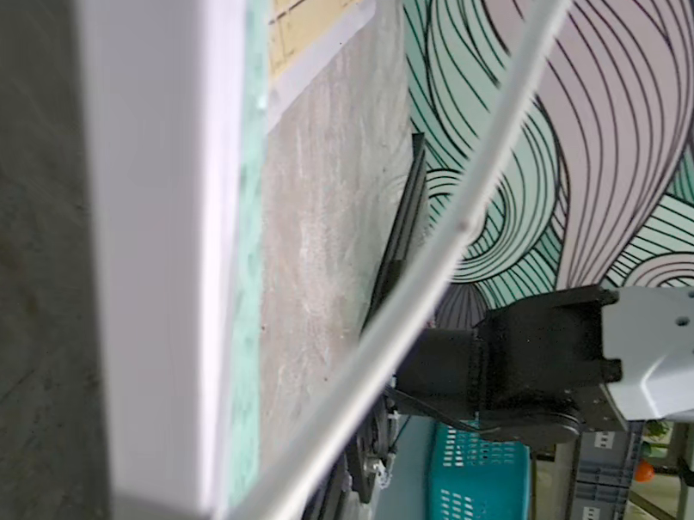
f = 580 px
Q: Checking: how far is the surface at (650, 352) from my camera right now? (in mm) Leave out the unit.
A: 405
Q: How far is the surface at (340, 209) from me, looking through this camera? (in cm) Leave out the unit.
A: 36.5
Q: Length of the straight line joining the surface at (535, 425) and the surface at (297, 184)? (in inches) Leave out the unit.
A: 9.5
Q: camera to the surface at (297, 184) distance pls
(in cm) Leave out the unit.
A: 28.9
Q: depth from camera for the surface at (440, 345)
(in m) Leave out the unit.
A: 0.453
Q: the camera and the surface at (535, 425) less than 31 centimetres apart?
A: No
